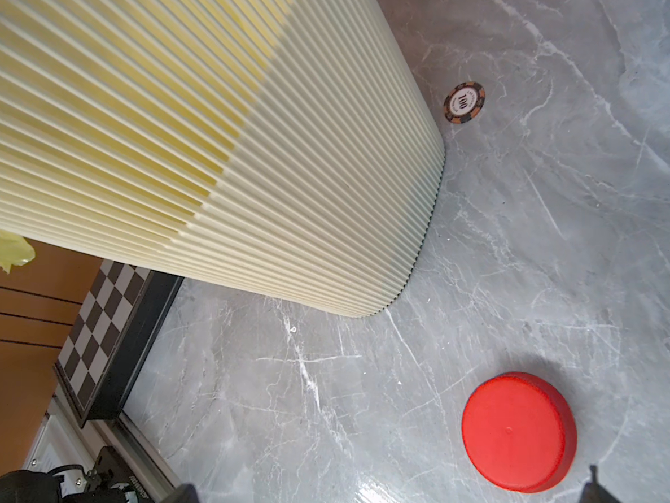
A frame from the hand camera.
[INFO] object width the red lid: 69 mm
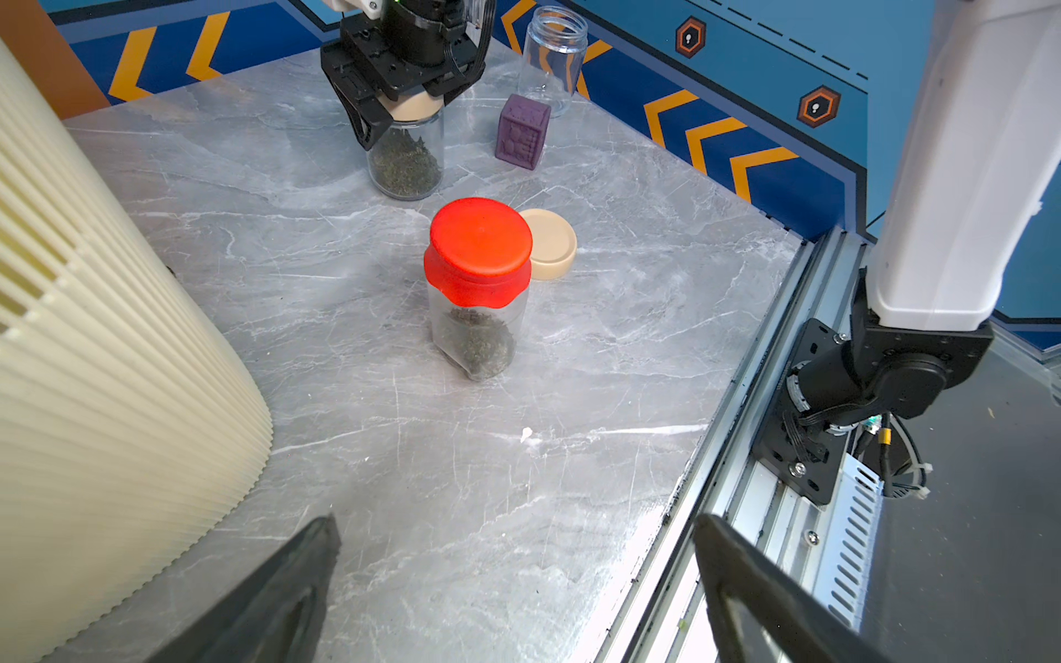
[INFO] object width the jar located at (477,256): 64 mm
